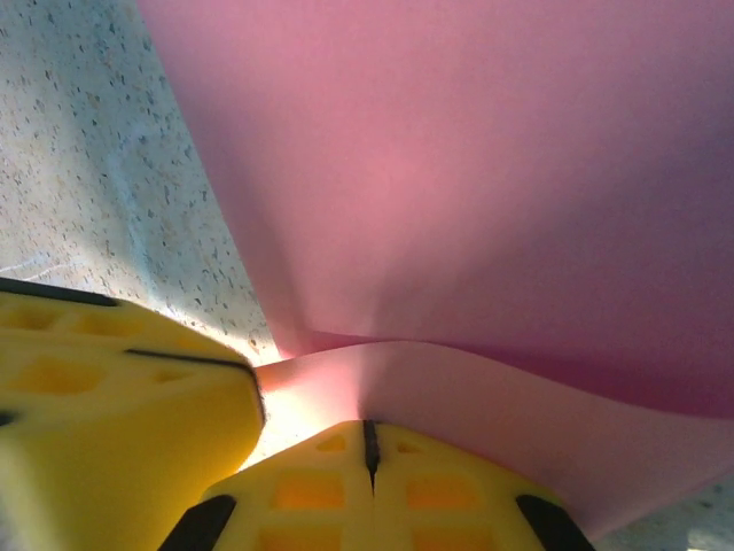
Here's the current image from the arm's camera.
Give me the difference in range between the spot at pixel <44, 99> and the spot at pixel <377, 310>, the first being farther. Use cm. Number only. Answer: 5.9
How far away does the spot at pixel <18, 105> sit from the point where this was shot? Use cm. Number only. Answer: 15.3
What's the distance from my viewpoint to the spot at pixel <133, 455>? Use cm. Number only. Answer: 6.2
